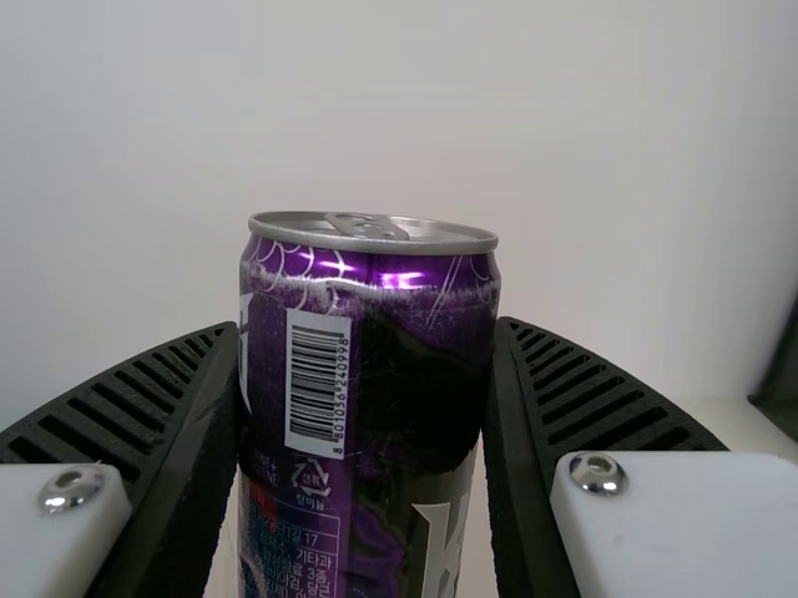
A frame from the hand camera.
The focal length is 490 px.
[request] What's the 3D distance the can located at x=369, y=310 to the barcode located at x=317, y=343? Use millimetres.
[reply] 11 mm
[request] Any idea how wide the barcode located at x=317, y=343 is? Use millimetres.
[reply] 12 mm
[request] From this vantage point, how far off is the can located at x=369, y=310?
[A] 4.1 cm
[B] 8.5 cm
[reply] B
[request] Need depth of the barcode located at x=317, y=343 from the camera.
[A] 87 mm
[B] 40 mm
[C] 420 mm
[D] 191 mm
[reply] A
